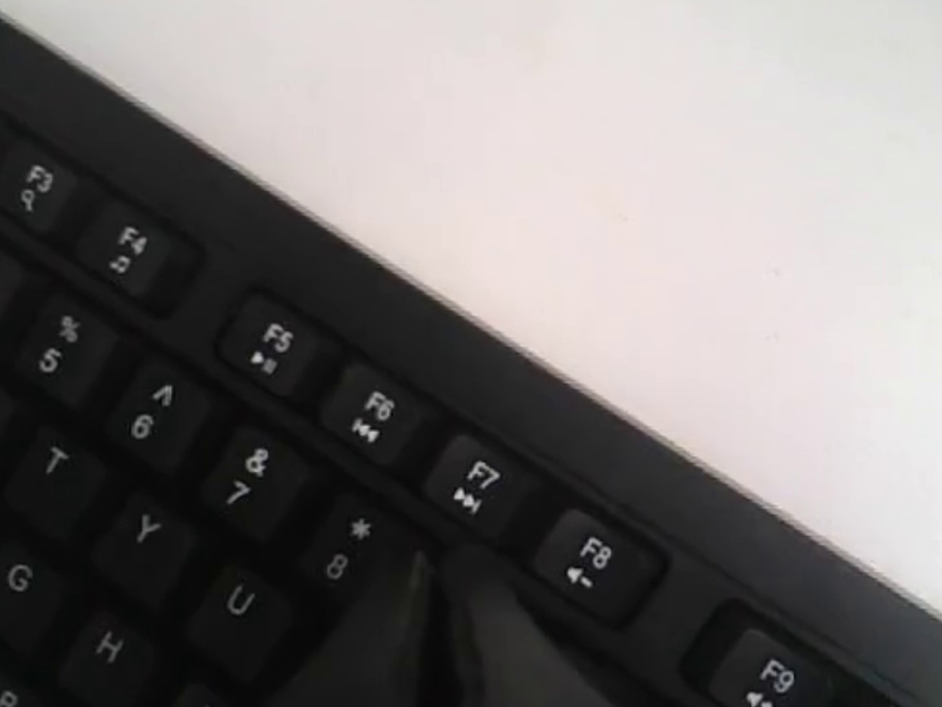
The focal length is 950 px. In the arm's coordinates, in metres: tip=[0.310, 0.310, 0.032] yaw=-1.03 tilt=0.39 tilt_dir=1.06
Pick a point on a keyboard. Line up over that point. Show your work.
Keyboard: pixel (130, 420)
Where the gripper would land: (460, 623)
Offset right in the image ≈ -0.055 m
Offset up in the image ≈ 0.029 m
Image right, in the arm's axes = (cos(yaw), sin(yaw)) = (cos(-1.03), sin(-1.03)) = (0.515, -0.857)
Image up, in the arm's axes = (-sin(yaw), cos(yaw)) = (0.857, 0.515)
Move = offset right * image right + offset up * image up = -0.055 * (0.515, -0.857) + 0.029 * (0.857, 0.515) = (-0.003, 0.062) m
Target = tip + move = (0.310, 0.310) + (-0.003, 0.062) = (0.307, 0.372) m
Distance to move = sqrt((-0.003)^2 + 0.062^2) = 0.062 m
Lined up before moving (within 0.02 m)? 0.062 >= 0.02, so no
